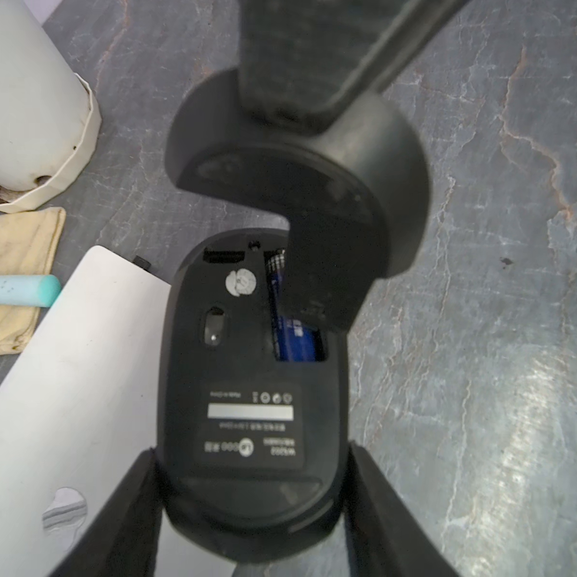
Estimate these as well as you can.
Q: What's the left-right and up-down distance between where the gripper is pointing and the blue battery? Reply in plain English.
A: The in-plane displacement between the gripper axis and the blue battery amounts to 0.5 inches to the right and 1.3 inches up.
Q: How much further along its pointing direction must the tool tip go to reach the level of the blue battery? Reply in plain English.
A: The axial distance from the jaws to the blue battery is 0.6 inches.
